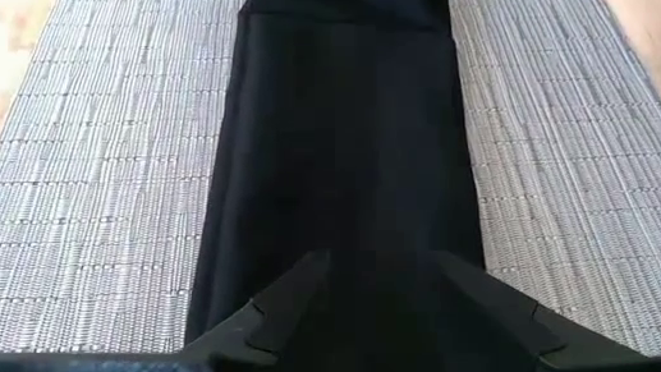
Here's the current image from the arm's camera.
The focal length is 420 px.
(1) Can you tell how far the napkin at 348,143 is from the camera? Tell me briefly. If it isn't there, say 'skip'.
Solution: Somewhere near 20.4 cm.
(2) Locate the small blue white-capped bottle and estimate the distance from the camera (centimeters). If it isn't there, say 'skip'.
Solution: skip
